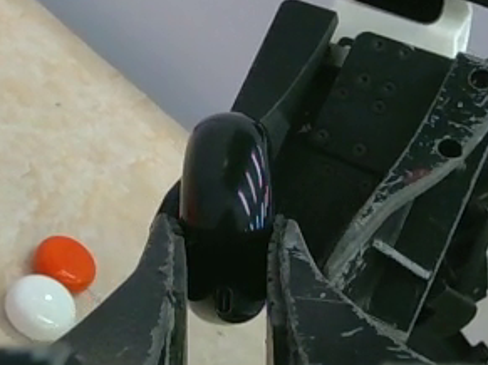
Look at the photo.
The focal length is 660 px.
Stitching this image onto the left end of a panorama, would the orange disc sit nearer the stitch line than the far edge?
=> No
Would the orange disc have to move leftward in the picture to reach its centre?
=> No
